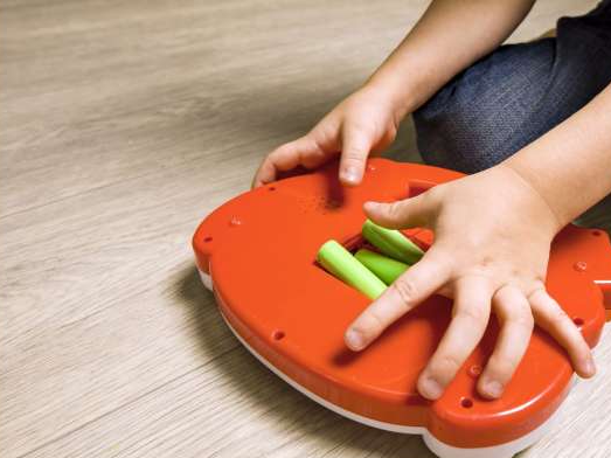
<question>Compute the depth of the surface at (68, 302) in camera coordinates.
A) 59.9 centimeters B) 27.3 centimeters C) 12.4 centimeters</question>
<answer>A</answer>
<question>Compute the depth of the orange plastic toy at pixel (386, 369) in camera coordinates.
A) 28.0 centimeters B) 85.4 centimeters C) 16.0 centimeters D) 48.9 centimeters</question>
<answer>D</answer>
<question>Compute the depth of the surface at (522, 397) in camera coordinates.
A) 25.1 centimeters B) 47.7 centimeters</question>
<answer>B</answer>
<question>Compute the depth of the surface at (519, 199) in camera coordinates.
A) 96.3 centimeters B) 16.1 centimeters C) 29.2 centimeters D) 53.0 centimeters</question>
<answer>D</answer>
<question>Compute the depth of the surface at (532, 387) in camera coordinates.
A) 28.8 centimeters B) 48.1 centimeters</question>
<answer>B</answer>
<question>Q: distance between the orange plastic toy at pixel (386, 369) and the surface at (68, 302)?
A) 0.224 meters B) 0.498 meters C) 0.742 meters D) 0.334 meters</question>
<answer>A</answer>
